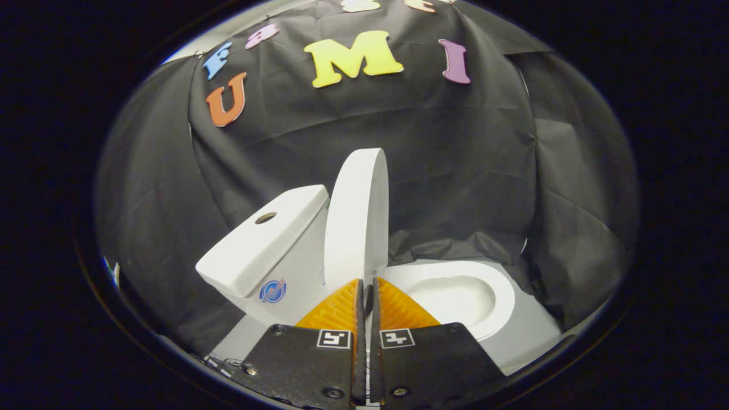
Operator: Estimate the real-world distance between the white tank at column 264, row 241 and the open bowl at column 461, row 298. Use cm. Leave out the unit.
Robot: 58.1
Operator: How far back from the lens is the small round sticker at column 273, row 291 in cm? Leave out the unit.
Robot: 21.8
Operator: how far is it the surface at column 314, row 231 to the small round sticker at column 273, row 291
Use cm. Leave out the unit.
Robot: 17.6
